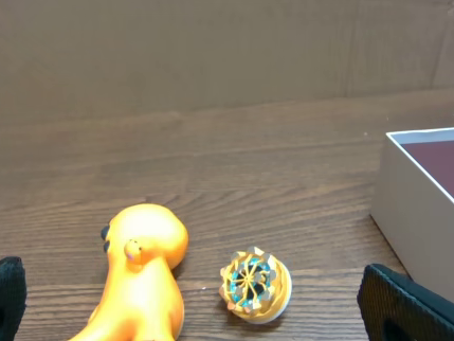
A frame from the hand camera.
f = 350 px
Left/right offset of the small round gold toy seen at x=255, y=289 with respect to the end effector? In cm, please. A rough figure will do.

Right: 4 cm.

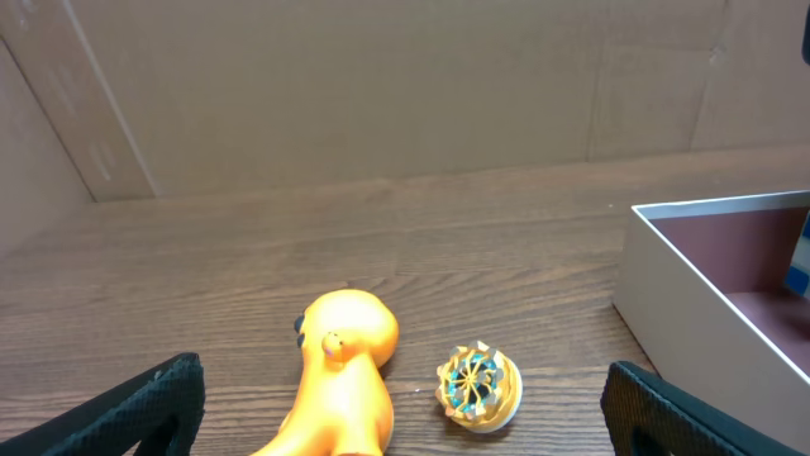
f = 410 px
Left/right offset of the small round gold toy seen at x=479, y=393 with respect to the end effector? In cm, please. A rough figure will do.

Right: 4 cm.

